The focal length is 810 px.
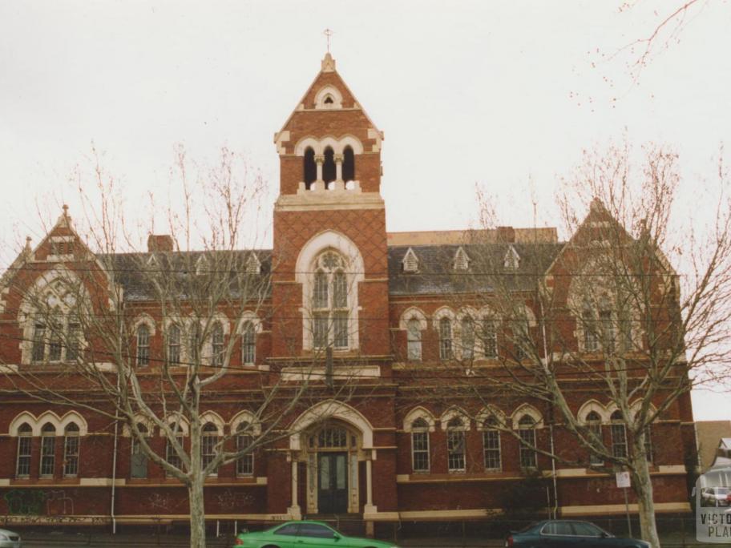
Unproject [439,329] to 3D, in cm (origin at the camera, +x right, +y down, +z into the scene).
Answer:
(315, 237, 3443)

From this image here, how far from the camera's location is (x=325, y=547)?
2076 cm

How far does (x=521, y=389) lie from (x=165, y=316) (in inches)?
432

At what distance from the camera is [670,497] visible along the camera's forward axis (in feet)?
104

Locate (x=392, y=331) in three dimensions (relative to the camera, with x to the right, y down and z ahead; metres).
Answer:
(1.14, 2.44, 34.48)

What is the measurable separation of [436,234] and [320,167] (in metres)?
34.5

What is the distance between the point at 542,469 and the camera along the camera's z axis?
1297 inches

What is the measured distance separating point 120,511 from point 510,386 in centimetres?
1730

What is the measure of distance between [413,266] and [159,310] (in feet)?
37.7

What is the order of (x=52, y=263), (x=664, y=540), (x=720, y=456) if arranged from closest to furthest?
(x=664, y=540), (x=52, y=263), (x=720, y=456)

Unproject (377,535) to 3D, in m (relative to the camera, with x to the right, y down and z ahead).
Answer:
(0.43, 9.64, 29.80)

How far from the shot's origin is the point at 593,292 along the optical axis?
2437 cm

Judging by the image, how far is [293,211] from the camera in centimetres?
3341

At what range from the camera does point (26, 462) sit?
3345 cm

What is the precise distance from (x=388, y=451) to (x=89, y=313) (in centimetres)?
1351

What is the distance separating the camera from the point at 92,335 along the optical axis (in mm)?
24279

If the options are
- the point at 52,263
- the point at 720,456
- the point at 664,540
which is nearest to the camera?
the point at 664,540

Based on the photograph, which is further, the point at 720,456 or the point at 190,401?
the point at 720,456

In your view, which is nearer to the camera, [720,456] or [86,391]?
[86,391]

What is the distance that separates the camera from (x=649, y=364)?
2665 centimetres

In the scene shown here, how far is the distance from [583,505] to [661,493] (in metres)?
3.06

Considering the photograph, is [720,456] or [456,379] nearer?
[456,379]

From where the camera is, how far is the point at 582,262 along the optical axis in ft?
82.1
